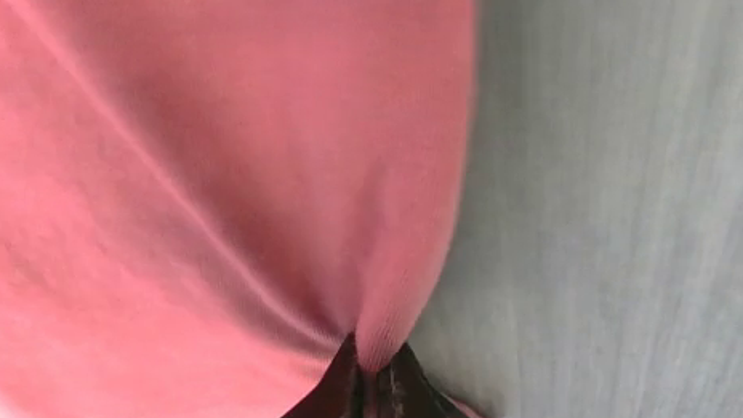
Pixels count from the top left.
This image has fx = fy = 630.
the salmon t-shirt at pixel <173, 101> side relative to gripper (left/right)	left
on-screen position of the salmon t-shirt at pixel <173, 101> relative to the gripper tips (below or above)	above
